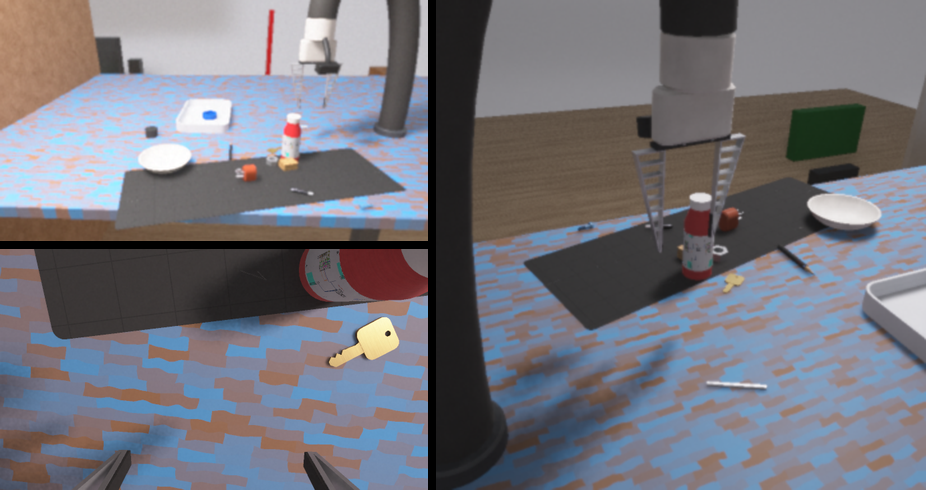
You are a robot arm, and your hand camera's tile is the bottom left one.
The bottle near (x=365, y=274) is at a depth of 5.0 in.
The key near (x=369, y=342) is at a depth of 8.5 in.
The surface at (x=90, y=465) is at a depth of 9.5 in.
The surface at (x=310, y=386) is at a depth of 8.9 in.
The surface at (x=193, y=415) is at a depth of 9.1 in.
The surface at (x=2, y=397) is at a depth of 9.1 in.
